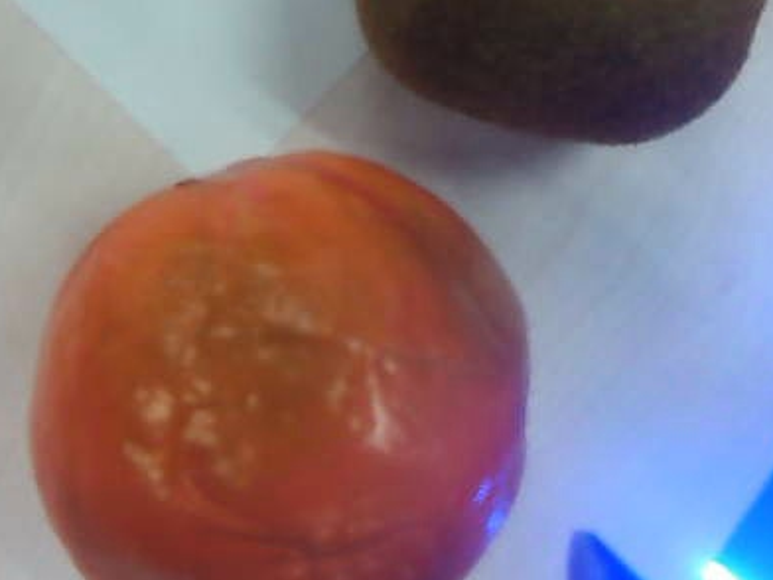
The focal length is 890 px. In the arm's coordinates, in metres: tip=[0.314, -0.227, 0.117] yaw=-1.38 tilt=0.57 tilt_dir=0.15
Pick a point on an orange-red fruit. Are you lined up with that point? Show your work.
Orange-red fruit: at (282, 381)
Going straight down, the gripper lands at: (229, 495)
Offset right in the image ≈ 0.006 m
Offset up in the image ≈ 0.014 m
Image right, in the arm's axes = (cos(yaw), sin(yaw)) = (cos(-1.38), sin(-1.38)) = (0.190, -0.982)
Image up, in the arm's axes = (-sin(yaw), cos(yaw)) = (0.982, 0.190)
Move = offset right × image right + offset up × image up = 0.006 × (0.190, -0.982) + 0.014 × (0.982, 0.190) = (0.015, -0.003) m
Target = tip + move = (0.314, -0.227) + (0.015, -0.003) = (0.329, -0.230) m
Distance to move = √(0.015² + (-0.003)²) = 0.015 m
Lined up (within 0.02 m)? 0.015 < 0.02, so yes
